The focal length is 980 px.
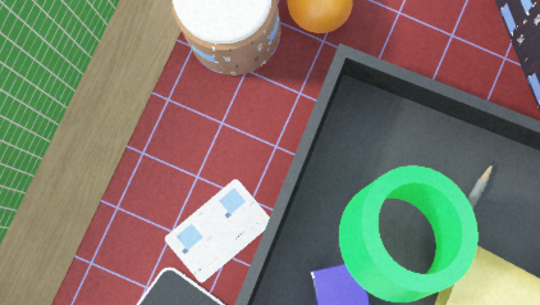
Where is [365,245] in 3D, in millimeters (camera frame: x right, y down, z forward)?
(75, 73, 771)

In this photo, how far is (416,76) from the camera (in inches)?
33.40

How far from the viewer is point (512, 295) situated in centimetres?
81.5

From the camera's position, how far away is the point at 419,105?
917mm

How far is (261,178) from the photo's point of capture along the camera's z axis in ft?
3.015

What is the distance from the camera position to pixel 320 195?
2.989ft

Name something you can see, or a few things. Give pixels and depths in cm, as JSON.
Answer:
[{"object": "jar", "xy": [227, 9], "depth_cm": 81.0}]

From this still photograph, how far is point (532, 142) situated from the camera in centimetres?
88.5

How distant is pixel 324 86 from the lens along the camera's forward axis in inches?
33.51

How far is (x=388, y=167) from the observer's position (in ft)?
2.990
